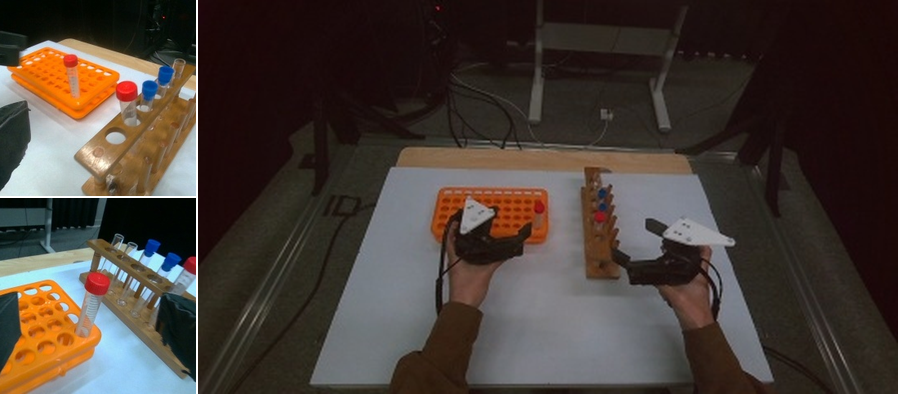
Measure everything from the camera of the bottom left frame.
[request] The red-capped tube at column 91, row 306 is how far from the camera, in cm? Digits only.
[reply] 16.5
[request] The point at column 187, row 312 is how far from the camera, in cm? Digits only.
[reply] 8.0
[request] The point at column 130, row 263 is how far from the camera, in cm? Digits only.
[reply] 27.7
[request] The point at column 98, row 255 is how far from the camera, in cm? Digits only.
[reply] 32.5
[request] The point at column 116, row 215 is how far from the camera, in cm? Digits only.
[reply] 138.5
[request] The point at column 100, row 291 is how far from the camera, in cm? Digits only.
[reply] 15.5
